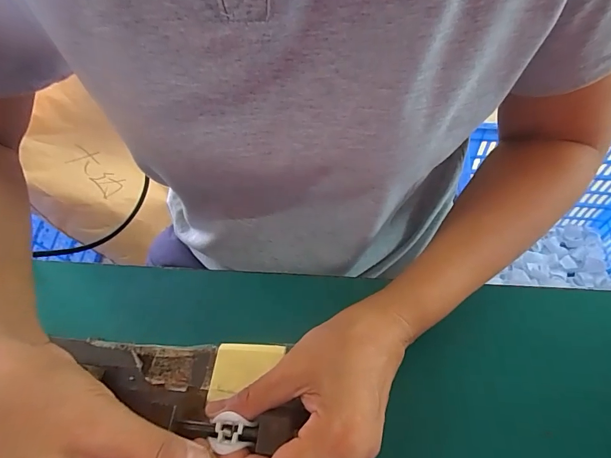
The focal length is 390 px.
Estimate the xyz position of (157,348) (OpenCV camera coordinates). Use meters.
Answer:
(-0.114, 0.092, 0.311)

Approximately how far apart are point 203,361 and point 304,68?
222 mm

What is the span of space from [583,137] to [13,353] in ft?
1.237

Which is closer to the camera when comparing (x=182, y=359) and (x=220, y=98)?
(x=220, y=98)

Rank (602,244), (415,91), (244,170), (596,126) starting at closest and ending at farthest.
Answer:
(415,91) → (244,170) → (596,126) → (602,244)

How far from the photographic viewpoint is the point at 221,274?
1.188 feet

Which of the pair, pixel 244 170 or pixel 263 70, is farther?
pixel 244 170

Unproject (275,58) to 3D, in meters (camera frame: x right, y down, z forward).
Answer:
(-0.016, -0.090, 0.202)

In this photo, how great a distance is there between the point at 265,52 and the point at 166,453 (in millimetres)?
209

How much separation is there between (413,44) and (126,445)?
0.237 meters

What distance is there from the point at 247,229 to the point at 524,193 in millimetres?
236

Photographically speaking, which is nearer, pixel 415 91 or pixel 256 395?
pixel 415 91

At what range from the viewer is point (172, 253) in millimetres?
524

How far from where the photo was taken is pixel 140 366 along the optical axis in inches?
11.93

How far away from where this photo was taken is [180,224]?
0.448 m

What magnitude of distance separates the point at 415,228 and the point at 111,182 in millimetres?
787

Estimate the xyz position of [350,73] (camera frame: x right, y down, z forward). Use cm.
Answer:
(2.4, -8.2, 20.0)

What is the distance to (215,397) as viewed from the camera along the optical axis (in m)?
0.284

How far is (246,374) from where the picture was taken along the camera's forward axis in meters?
0.291

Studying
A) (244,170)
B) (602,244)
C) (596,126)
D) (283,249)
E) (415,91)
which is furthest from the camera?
(602,244)

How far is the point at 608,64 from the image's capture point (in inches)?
9.21

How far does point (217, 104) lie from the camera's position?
0.220m

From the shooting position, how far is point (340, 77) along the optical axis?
203 millimetres
